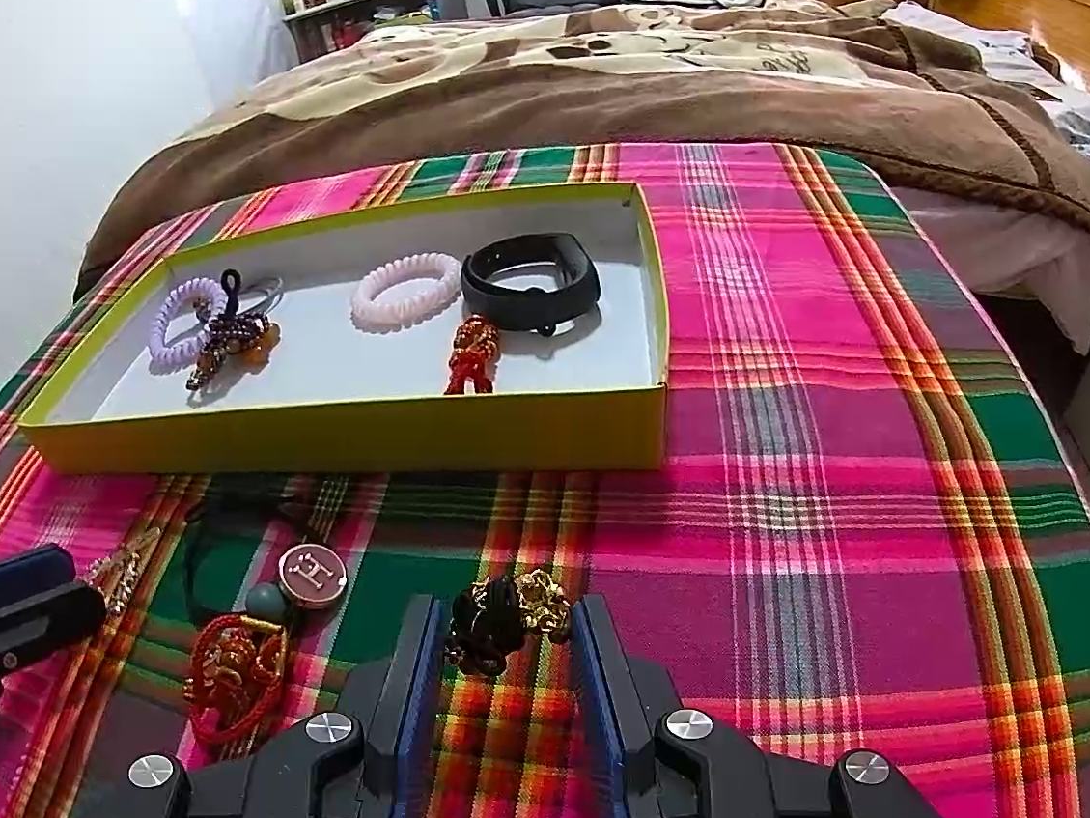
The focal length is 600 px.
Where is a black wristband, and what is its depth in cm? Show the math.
Position in the image: (541, 311)
Opposite edges: (465, 299), (595, 272)
Span in the image = √((595 − 465)² + (299 − 272)²) = 133 px
Real span ≈ 5.3 cm
Distance = focal length × real span / span in the image = 600 × 5.3 / 133 = 23.9 cm
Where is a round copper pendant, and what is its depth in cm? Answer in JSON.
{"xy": [310, 573], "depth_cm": 16.3}
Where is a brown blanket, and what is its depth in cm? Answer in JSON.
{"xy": [894, 98], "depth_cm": 58.4}
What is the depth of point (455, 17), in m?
2.12
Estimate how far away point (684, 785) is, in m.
0.07
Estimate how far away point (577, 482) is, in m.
0.18
